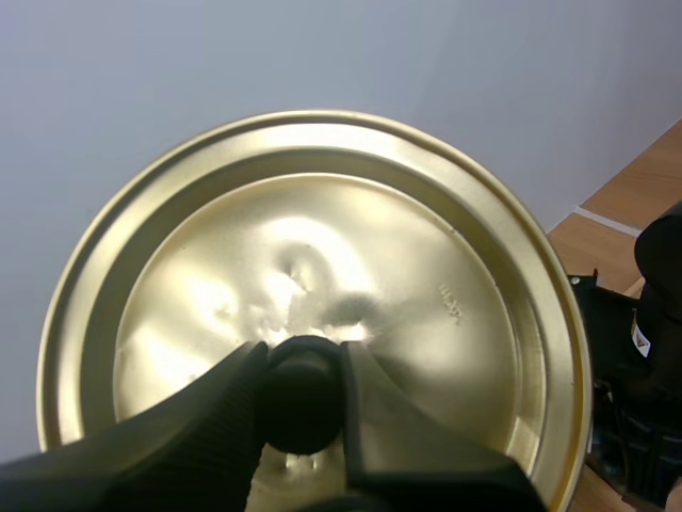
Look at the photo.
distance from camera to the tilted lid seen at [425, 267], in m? From where the picture was taken, the tilted lid seen at [425, 267] is about 0.143 m away.
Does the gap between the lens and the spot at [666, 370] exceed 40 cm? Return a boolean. false
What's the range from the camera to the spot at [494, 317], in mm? The range from the camera to the spot at [494, 317] is 141 mm.
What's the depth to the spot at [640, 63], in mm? The z-distance from the camera to the spot at [640, 63] is 552 mm.
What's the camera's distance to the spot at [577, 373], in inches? In this image, the depth of the spot at [577, 373] is roughly 5.1 in.
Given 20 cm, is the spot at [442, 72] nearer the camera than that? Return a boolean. false
